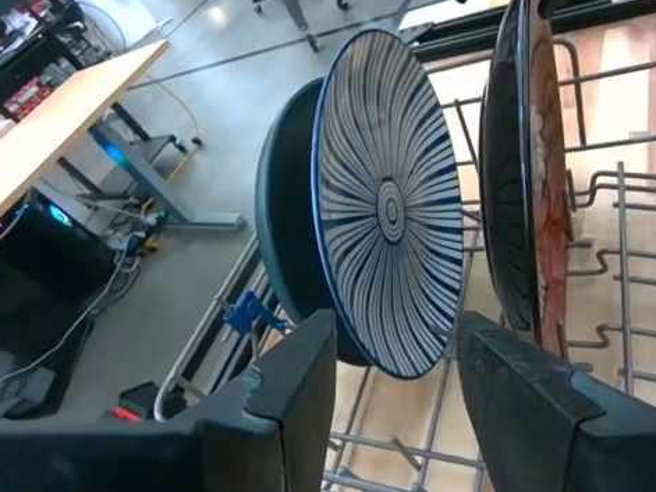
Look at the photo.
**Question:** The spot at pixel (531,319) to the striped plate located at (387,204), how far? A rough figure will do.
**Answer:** 14 cm

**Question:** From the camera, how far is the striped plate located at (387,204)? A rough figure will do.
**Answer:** 29 cm

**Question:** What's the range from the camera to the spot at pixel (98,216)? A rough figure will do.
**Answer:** 280 cm

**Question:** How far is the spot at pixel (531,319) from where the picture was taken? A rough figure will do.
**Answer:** 17 cm

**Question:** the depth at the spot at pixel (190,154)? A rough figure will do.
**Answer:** 288 cm

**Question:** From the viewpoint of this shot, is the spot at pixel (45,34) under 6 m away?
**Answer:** yes

